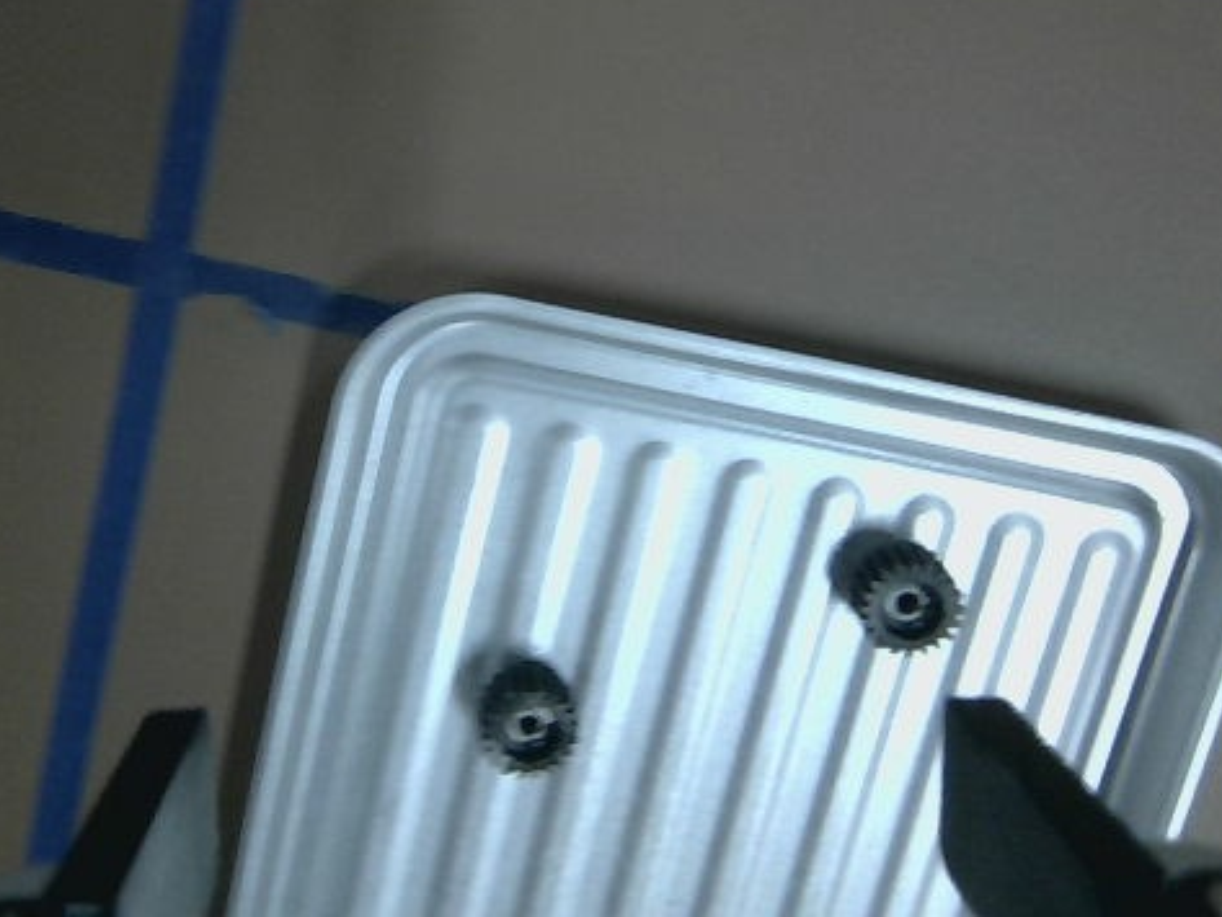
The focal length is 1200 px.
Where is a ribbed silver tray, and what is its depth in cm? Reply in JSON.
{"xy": [709, 453], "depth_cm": 25.2}
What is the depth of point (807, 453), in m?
0.253
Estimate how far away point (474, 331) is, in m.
0.246
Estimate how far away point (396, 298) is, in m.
0.248
